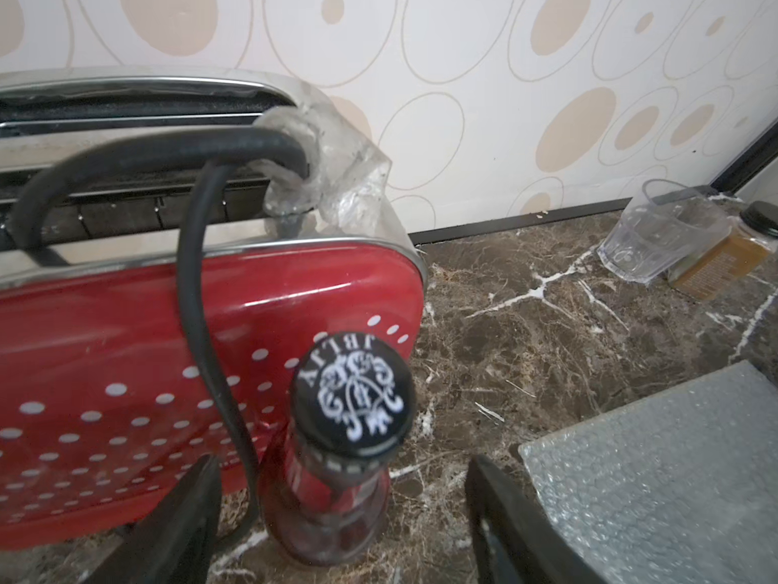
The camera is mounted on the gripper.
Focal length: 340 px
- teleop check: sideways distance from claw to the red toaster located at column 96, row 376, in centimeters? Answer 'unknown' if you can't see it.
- left: 7.9 cm
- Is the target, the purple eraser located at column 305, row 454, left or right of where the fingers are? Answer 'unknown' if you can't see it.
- unknown
